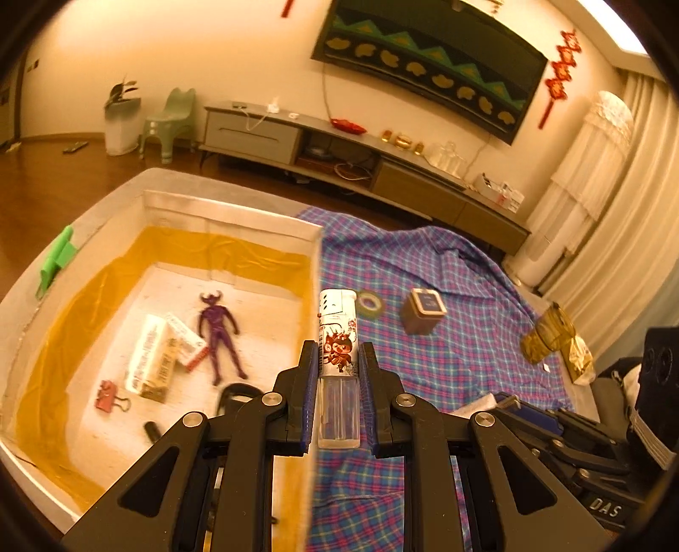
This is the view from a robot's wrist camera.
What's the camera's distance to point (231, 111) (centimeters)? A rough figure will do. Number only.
119
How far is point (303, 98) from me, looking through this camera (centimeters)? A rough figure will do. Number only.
140
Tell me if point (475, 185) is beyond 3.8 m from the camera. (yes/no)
no
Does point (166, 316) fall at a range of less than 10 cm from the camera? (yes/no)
no
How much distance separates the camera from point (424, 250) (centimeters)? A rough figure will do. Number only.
56
